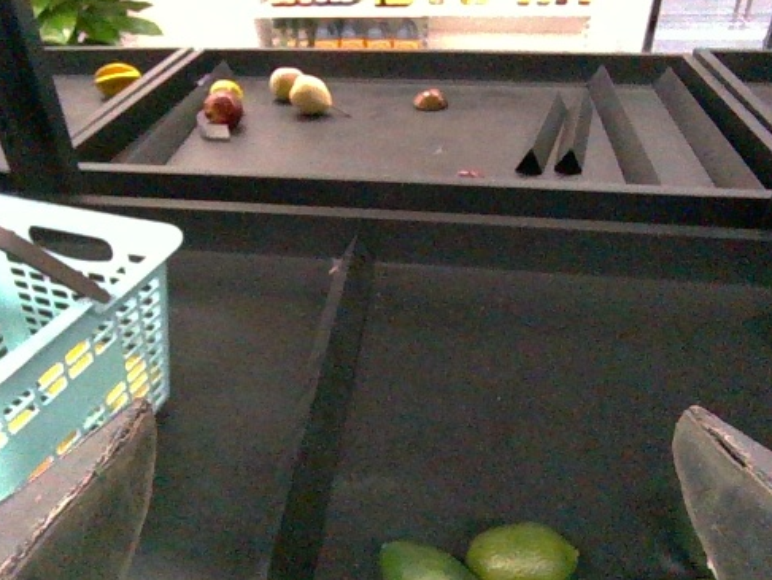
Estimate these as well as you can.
Question: What's the lateral misalignment of the teal basket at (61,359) relative to the jaws (m)? Use a full sentence.
Answer: Compared with the fingertips, the teal basket sits off to the side by 0.225 m left.

Question: Forward gap along the gripper's axis between gripper tips and the teal basket (m)? Use a full sentence.
Answer: For the fingertips to be even with the teal basket, the arm must advance 0.287 m.

